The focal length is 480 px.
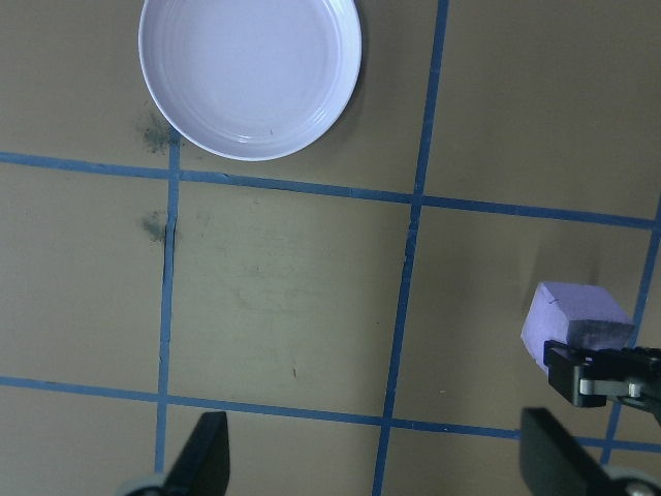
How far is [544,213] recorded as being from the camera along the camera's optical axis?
1.544ft

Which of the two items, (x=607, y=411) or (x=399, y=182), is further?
(x=607, y=411)

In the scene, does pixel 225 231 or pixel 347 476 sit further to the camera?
pixel 347 476

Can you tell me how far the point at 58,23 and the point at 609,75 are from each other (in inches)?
20.56

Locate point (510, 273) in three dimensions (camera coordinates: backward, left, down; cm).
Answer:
(-48.2, -17.6, 2.8)

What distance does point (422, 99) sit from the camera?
0.45 m

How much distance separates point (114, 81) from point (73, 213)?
0.14 meters

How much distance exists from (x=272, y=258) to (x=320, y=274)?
5.1 centimetres

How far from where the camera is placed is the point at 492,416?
50.8cm

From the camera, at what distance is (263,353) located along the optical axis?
500mm

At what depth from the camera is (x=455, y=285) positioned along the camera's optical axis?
0.48 metres

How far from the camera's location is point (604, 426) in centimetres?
50.8

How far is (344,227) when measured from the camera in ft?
1.56

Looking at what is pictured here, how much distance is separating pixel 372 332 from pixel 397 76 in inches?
9.98

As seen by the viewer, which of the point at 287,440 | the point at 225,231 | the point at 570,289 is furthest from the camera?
the point at 287,440

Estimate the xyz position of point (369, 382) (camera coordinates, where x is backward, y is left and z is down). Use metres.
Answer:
(-0.504, -0.035, 0.145)

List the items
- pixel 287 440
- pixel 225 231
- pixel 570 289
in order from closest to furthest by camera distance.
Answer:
pixel 570 289 < pixel 225 231 < pixel 287 440

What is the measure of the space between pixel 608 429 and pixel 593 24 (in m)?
0.41

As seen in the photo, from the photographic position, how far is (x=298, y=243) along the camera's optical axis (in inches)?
18.88

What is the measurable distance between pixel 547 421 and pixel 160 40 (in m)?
0.44

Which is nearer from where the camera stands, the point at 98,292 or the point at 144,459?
the point at 98,292

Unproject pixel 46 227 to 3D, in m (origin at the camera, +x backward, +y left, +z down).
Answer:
(-0.481, 0.292, -0.017)

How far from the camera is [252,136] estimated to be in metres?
0.46
